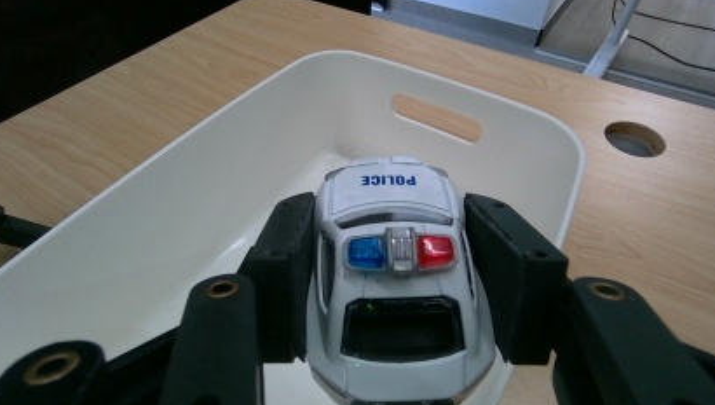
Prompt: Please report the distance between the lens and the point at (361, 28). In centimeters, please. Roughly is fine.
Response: 50cm.

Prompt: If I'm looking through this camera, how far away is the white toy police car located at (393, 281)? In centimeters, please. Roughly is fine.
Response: 8cm.

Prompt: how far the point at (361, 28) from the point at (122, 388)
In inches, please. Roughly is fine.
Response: 20in.

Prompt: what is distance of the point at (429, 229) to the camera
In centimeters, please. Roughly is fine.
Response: 9cm.

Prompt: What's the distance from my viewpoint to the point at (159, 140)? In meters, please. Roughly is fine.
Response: 0.36m.

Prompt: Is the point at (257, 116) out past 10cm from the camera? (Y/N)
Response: Y.

